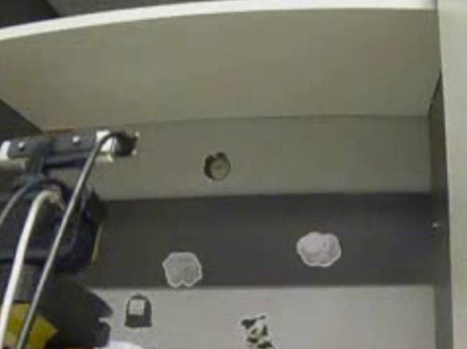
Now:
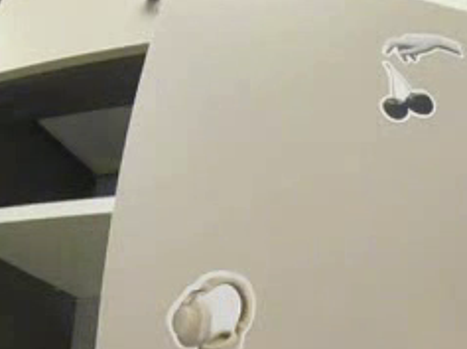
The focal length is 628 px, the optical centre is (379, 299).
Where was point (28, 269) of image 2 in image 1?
[7, 99]
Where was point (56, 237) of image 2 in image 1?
[44, 57]
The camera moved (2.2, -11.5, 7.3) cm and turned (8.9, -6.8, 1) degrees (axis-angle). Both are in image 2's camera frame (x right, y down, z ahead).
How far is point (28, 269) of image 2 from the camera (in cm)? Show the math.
In image 1: (7, 99)
Lens distortion: too large to triangulate
Depth by eye ≈ 59.5 cm
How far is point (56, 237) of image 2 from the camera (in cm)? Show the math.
In image 1: (44, 57)
Lens distortion: too large to triangulate
Depth by eye ≈ 50.6 cm
